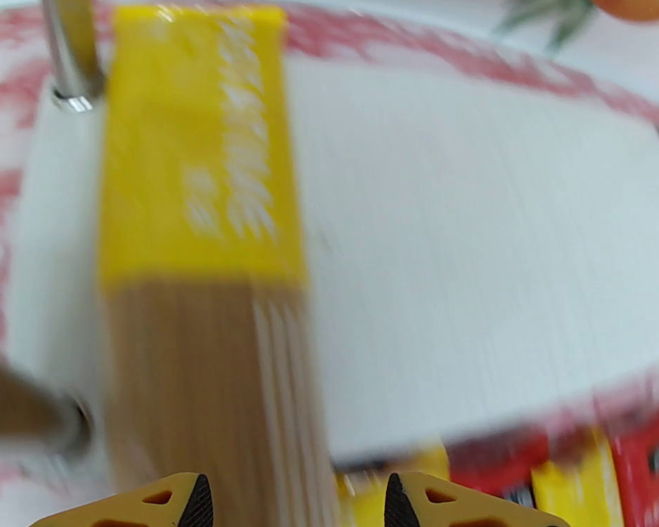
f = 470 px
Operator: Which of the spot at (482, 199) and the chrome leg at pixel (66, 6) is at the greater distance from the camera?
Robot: My answer is the spot at (482, 199).
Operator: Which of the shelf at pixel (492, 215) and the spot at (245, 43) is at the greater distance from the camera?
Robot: My answer is the shelf at pixel (492, 215).
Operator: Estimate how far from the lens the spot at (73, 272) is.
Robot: Maybe 161 mm.
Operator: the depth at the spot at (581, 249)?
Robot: Maybe 238 mm.
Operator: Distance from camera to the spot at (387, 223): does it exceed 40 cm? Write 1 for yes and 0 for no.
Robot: 0
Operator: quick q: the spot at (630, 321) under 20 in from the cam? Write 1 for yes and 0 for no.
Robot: 1
